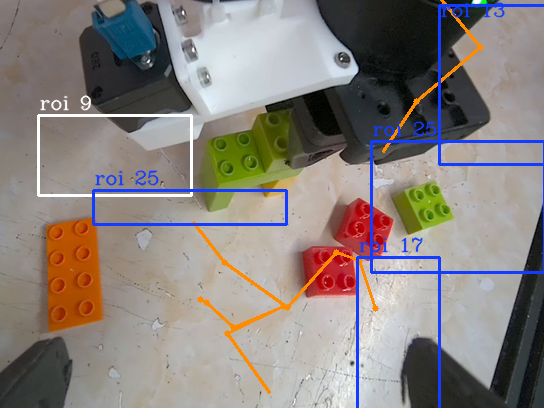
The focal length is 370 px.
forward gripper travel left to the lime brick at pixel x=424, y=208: 180 millimeters.
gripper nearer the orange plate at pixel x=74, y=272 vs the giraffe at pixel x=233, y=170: The giraffe.
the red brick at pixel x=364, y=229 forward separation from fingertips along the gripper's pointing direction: 156 millimeters.
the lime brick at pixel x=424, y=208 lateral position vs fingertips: Right 156 millimeters.
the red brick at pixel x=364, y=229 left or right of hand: Right.
